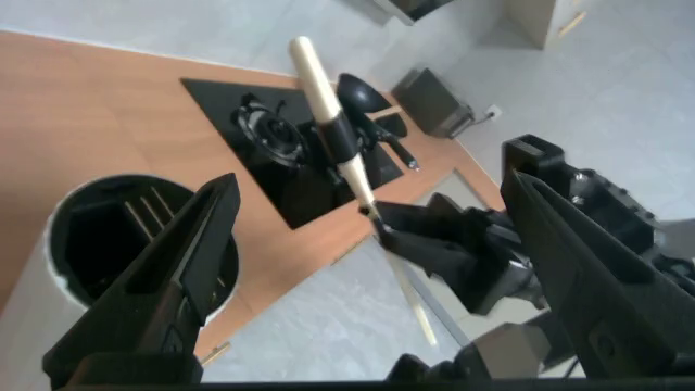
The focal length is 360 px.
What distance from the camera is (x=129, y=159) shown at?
21.25 inches

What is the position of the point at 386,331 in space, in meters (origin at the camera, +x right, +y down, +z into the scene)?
(0.237, 0.798, 2.118)

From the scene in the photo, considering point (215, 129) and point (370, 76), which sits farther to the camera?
point (370, 76)

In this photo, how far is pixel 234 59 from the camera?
91.0 cm

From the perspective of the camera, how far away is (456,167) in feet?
6.18

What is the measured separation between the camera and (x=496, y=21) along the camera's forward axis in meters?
1.95

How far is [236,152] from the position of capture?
0.73 metres

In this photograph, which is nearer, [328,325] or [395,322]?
[328,325]

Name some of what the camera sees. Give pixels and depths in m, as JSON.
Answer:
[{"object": "black cooktop", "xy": [282, 162], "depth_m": 0.808}]

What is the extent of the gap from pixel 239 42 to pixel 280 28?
11.8 centimetres

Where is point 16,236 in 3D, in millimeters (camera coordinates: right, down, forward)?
(-359, 39, 372)

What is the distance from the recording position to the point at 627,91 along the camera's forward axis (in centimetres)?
179.3

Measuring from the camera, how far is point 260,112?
84.8 cm

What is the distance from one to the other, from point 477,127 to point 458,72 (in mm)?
358

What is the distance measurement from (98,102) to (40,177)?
0.19m

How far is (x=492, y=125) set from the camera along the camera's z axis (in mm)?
2099

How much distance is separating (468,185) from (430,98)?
504 millimetres

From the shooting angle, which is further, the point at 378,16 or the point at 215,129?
the point at 378,16
